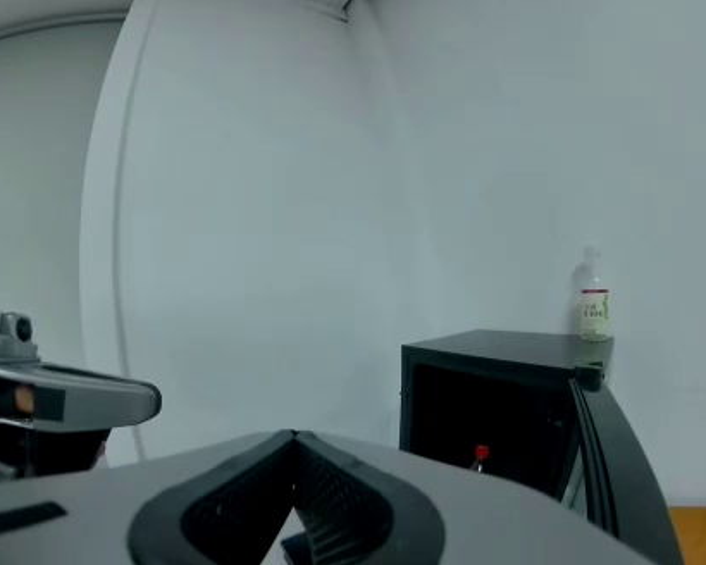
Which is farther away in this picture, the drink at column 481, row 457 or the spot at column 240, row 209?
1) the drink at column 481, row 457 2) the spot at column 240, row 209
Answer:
2) the spot at column 240, row 209
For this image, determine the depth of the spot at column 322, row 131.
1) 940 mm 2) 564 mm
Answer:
1) 940 mm
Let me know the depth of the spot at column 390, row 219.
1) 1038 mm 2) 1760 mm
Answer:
1) 1038 mm
